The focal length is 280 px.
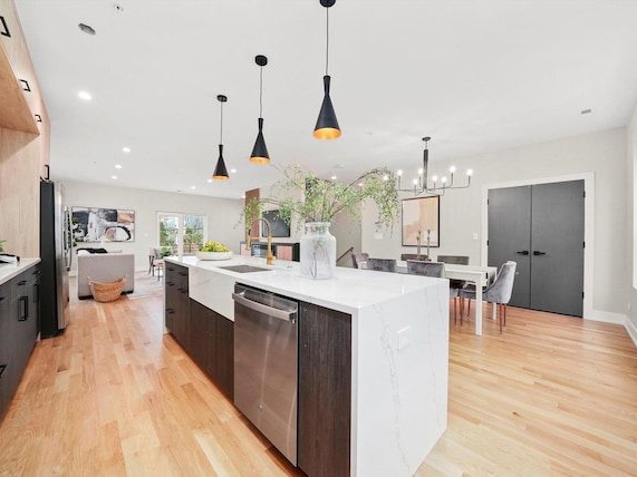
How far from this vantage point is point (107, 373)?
2217 mm

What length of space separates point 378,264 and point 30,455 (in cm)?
335

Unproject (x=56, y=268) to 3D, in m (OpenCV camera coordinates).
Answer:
(-2.82, 0.32, 2.95)

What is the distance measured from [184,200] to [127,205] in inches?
68.0

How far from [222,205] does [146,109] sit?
7.63 meters

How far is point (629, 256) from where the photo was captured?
332cm

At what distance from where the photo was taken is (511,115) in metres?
3.32

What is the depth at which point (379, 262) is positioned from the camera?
3760 millimetres

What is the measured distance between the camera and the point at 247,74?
2522 millimetres

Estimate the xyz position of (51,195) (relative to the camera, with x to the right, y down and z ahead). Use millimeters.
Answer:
(-2846, -457, 2921)

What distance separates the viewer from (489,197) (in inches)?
188

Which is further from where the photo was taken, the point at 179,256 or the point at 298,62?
the point at 179,256

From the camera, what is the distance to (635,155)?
319 centimetres

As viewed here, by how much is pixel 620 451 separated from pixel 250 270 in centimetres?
242

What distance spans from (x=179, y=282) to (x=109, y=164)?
181 inches

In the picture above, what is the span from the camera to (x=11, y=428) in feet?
5.08

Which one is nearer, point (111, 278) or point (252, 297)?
point (252, 297)

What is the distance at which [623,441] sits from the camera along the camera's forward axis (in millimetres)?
1596

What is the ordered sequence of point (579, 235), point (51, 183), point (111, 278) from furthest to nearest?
point (111, 278) > point (579, 235) > point (51, 183)

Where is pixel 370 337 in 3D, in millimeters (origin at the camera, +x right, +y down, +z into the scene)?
(189, 360, 1037)

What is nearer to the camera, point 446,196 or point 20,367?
point 20,367

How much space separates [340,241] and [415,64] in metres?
6.60

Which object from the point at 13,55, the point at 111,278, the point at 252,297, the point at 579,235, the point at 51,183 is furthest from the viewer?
the point at 111,278
